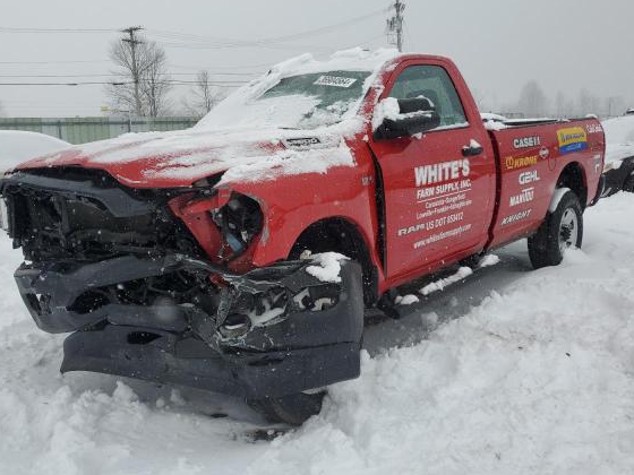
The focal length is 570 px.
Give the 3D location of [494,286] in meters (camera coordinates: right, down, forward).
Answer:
(1.54, 0.43, 5.06)

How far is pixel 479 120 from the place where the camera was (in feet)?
14.4

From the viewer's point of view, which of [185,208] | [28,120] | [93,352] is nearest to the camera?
[185,208]

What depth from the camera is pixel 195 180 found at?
241 centimetres

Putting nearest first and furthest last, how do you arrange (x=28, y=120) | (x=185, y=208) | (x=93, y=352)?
(x=185, y=208), (x=93, y=352), (x=28, y=120)

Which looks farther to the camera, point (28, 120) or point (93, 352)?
point (28, 120)

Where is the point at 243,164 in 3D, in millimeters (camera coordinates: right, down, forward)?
(-328, -328, 2561)

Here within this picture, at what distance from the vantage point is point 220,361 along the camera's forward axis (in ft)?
8.41

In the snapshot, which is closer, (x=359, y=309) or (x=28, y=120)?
(x=359, y=309)

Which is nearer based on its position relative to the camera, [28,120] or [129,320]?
[129,320]

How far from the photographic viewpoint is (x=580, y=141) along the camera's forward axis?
5.58m

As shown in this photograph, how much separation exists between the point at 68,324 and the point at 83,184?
0.72 m

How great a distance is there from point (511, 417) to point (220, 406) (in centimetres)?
153

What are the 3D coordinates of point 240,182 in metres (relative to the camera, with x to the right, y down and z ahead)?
(-0.33, -0.23, 2.43)

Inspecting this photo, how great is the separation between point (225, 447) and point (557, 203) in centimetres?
386

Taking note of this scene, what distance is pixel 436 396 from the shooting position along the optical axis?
2.97 meters

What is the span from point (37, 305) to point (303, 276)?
1.53m

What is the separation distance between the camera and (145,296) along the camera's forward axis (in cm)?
272

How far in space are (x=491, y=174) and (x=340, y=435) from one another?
7.95 ft

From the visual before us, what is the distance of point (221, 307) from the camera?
2.41 m

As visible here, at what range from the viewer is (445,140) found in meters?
3.85

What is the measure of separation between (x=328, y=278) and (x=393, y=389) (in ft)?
2.84

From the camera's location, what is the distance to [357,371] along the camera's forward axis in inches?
107
